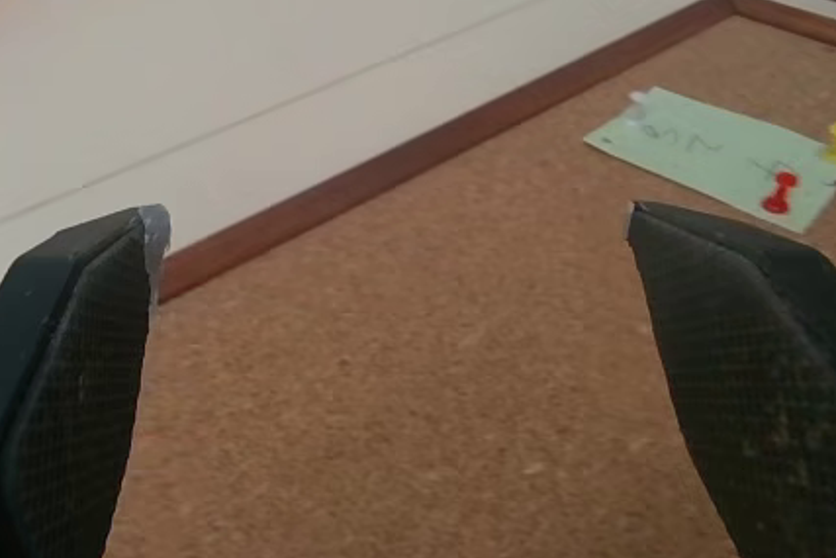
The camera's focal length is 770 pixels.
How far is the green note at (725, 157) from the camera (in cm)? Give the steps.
True size ≈ 7.5 cm
Edge pixels: (615, 119), (833, 196)
Apparent size = sqrt((833 - 615)^2 + (196 - 119)^2) = 231 px
Depth = focal length * true size / apparent size = 770 * 7.5 / 231 = 25.0 cm
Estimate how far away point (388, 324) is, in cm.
22.0
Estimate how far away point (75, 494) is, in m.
0.070
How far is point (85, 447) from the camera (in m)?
0.073
